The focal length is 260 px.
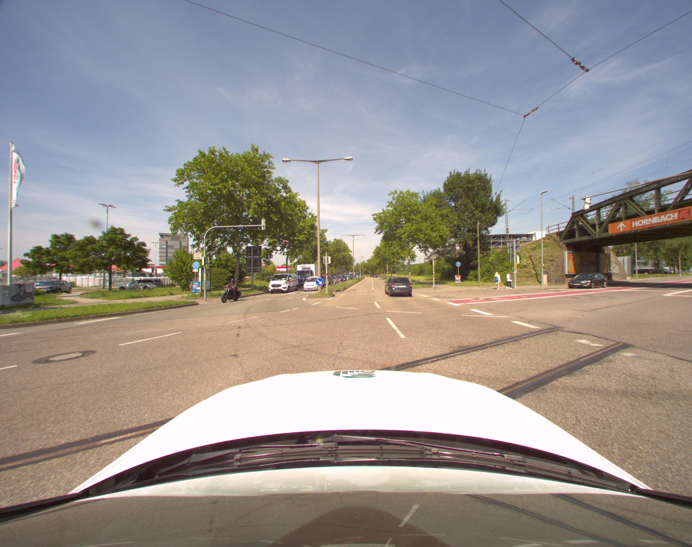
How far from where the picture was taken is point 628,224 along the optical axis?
24.2 metres

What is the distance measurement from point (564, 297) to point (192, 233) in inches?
1142

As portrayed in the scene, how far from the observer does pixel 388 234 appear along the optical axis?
3577 centimetres

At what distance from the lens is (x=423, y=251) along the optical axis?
111 ft

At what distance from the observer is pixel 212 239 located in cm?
2468

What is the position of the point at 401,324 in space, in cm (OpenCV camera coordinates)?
(156, 159, 804)

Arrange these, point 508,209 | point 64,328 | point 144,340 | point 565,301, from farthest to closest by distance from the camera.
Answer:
1. point 508,209
2. point 565,301
3. point 64,328
4. point 144,340

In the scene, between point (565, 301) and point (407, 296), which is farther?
point (407, 296)

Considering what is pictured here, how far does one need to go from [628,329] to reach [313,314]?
31.5 ft

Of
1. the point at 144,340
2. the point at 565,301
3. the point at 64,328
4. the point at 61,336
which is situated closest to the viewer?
the point at 144,340

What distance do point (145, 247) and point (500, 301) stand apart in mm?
36730

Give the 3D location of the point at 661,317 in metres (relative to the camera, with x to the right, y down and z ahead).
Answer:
(10.03, 1.45, 8.37)

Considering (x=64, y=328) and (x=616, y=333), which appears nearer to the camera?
(x=616, y=333)

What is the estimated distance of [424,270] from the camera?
77143 millimetres

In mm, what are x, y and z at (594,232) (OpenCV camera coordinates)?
(26776, -4281, 28431)

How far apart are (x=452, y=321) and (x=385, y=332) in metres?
2.62

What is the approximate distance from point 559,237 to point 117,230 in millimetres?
52351

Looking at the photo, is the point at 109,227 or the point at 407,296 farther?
the point at 109,227

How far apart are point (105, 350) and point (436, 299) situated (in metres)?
14.9

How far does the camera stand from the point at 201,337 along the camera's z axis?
271 inches

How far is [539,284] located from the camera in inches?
1124

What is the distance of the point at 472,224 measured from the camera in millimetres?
36657

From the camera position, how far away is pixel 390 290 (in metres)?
18.6
